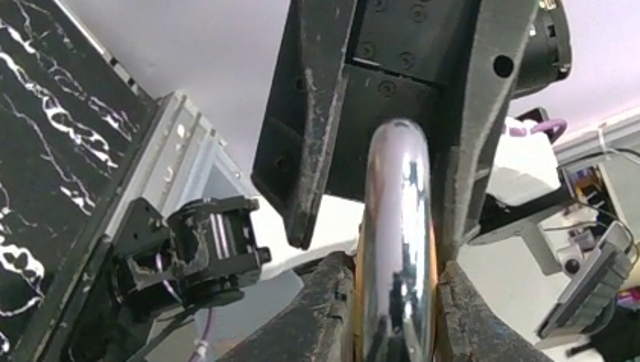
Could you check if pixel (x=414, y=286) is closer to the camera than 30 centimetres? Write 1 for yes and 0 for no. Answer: 1
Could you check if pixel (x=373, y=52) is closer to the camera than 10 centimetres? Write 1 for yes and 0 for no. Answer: 0
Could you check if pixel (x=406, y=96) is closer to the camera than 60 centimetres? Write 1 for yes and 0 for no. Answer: 1
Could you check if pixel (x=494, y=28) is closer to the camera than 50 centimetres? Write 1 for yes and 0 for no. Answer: 1
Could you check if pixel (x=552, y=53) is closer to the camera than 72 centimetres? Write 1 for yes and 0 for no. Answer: 1
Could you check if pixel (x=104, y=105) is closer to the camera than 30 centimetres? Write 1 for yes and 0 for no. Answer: 0
